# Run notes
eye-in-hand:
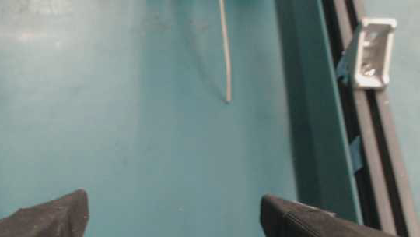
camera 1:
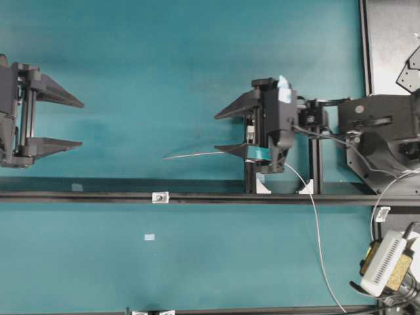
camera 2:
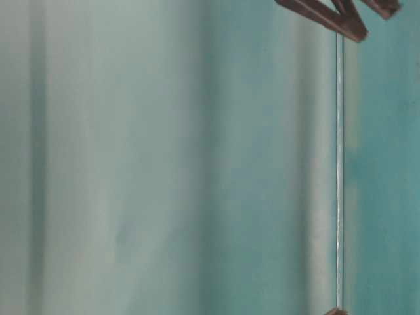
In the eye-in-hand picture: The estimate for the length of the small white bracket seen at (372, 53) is 0.038 m.
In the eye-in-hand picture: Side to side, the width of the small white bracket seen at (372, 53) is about 0.026 m.
